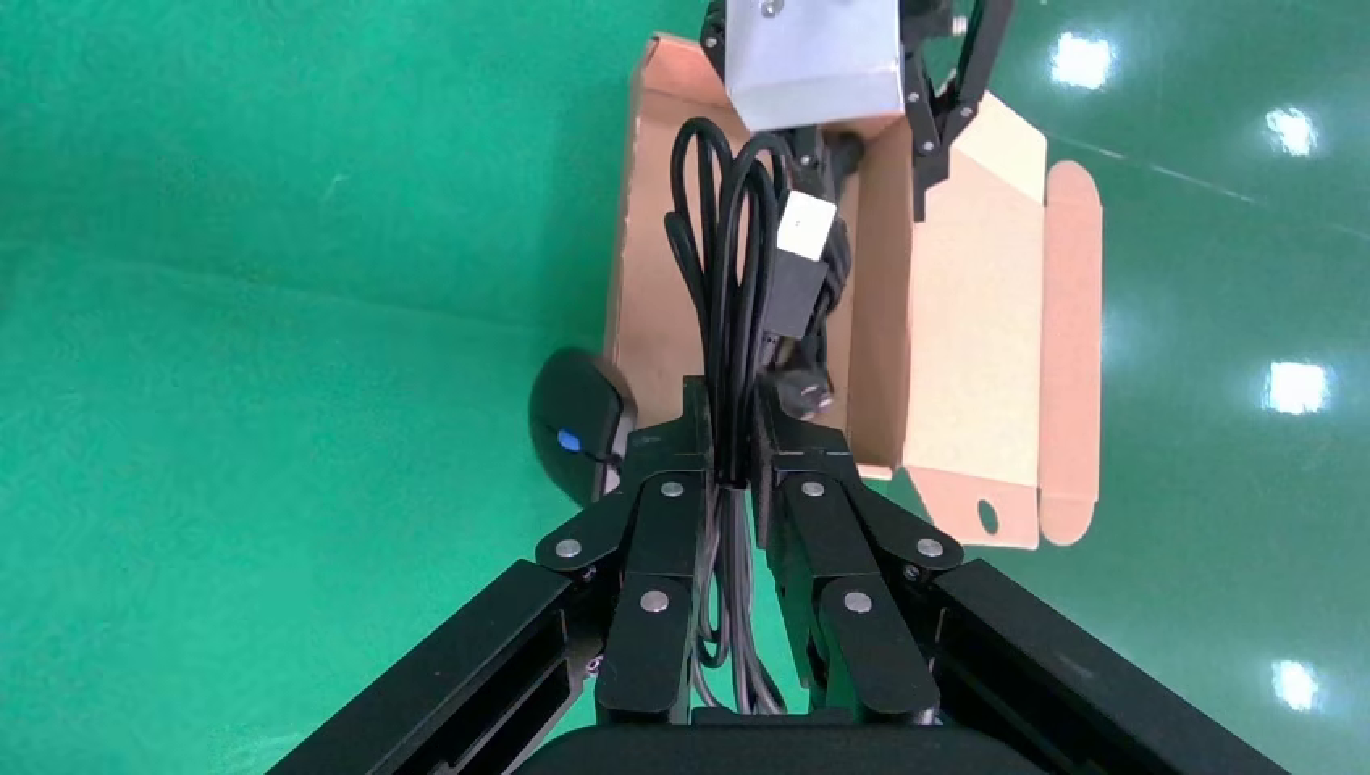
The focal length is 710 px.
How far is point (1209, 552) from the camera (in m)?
0.588
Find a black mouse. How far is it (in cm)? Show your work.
Position in the image: (582, 412)
Endpoints: (561, 488), (597, 356)
Span in pixels = sqrt((597 - 561)^2 + (488 - 356)^2) = 137 px
Real span ≈ 7.4 cm
Distance from the camera = focal length * real span / span in pixels = 710 * 7.4 / 137 = 38.4 cm
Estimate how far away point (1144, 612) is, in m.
0.556
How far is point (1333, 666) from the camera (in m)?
0.625
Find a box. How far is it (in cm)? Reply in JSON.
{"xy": [968, 318], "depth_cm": 51.4}
